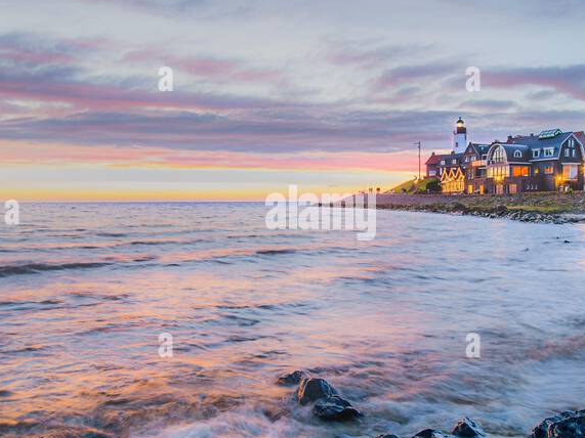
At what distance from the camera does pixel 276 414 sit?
675 centimetres

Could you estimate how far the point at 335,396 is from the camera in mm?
7046

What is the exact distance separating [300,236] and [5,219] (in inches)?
1750

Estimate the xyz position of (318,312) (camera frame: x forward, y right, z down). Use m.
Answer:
(14.17, 0.73, 2.60)

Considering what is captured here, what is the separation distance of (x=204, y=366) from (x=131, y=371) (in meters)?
1.19

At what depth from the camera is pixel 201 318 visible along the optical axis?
13.4 m

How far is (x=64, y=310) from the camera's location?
48.2 feet

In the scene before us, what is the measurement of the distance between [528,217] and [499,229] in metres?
15.5

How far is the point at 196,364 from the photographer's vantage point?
364 inches

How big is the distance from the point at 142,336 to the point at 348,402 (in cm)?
610

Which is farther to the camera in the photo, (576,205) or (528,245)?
(576,205)

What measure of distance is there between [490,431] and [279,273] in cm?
1730

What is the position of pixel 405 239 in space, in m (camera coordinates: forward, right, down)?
(40.31, 8.79, 1.79)

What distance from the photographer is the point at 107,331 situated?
479 inches

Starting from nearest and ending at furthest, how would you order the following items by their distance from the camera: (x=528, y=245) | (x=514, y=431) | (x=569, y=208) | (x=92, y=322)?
(x=514, y=431), (x=92, y=322), (x=528, y=245), (x=569, y=208)

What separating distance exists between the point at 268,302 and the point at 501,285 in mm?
8096

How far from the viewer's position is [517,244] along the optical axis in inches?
1264

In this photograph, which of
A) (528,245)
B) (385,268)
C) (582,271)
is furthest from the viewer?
(528,245)

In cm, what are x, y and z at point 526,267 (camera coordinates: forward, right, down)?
(2169, 989, 213)

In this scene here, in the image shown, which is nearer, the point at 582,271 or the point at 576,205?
the point at 582,271

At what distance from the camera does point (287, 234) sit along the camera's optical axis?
51131 mm

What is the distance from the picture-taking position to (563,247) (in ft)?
93.7

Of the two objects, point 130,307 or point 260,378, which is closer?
point 260,378
